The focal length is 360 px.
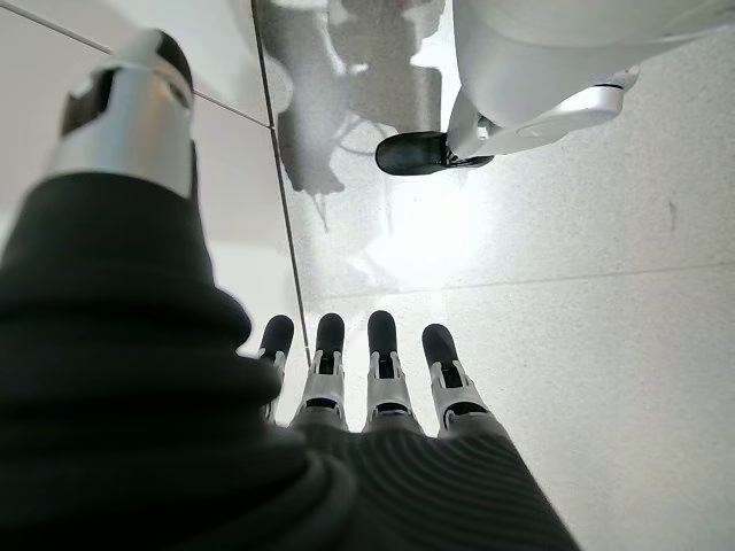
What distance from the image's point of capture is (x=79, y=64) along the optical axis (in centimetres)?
20.0

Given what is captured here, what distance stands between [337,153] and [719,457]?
2.856 ft

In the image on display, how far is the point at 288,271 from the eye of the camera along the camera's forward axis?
1.732 ft

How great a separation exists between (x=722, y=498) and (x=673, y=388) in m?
0.265

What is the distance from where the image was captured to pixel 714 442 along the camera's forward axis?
0.655 metres

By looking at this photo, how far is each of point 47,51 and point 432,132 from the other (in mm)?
464

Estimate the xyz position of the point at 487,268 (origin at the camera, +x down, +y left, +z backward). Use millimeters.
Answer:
(22, -245, -611)

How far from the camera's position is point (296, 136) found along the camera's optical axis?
58.3 centimetres

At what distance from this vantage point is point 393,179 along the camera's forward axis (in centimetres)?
59.1

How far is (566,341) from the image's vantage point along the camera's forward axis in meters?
0.630

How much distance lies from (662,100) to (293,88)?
547mm

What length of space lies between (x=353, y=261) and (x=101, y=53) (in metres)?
0.456

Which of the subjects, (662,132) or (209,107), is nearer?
(209,107)

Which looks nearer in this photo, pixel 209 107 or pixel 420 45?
pixel 209 107

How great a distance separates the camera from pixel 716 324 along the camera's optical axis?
0.611 metres

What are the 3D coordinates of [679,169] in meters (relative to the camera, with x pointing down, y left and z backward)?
(-0.130, -0.511, -0.563)

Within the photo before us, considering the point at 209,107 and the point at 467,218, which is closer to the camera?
the point at 209,107

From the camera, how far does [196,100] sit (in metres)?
0.318

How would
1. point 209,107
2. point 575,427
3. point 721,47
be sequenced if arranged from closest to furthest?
point 209,107, point 721,47, point 575,427

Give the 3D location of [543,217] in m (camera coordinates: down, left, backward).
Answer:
(-0.060, -0.323, -0.587)

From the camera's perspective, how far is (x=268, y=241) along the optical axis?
0.456m

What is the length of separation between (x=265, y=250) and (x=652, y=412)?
2.381 ft

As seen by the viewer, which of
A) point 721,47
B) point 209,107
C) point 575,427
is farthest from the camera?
point 575,427
